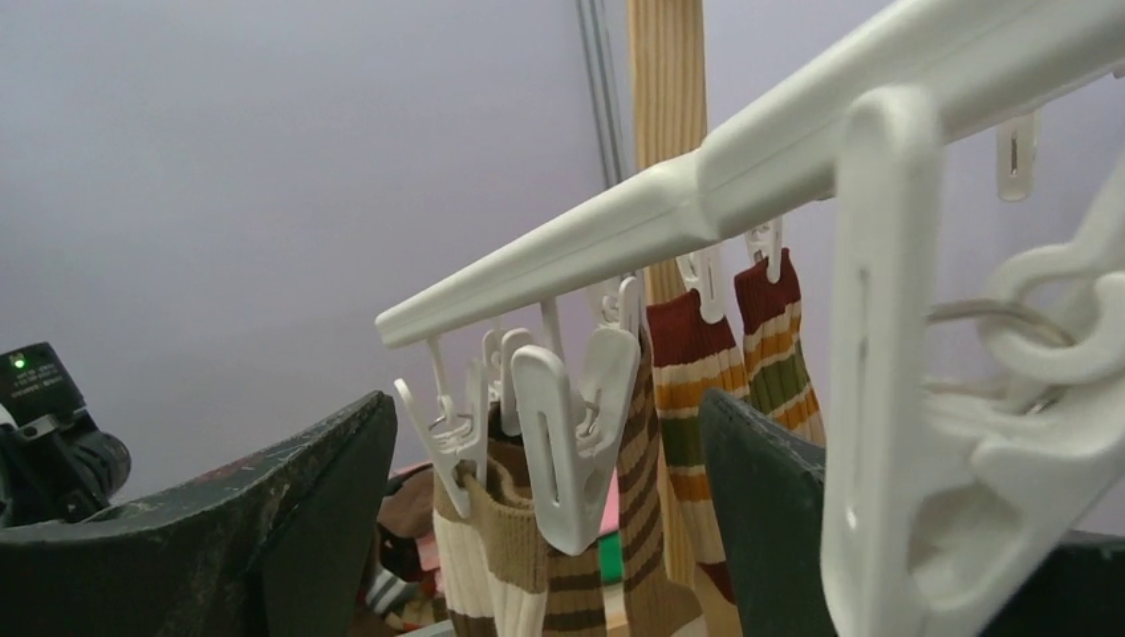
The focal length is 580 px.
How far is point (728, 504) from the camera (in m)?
0.124
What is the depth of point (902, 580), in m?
0.060
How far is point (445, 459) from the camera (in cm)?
18.7
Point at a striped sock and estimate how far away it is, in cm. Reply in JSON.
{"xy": [662, 604], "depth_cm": 34.2}
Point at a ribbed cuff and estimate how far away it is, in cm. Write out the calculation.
Location: (689, 339)
Opposite edges: (675, 299), (697, 360)
Size in the image = sqrt((697 - 675)^2 + (360 - 299)^2) = 65 px
Actual size ≈ 4.0 cm
Distance from the camera = focal length * actual size / size in the image = 580 * 4.0 / 65 = 35.7 cm
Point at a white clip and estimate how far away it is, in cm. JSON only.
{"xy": [458, 445], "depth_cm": 18.6}
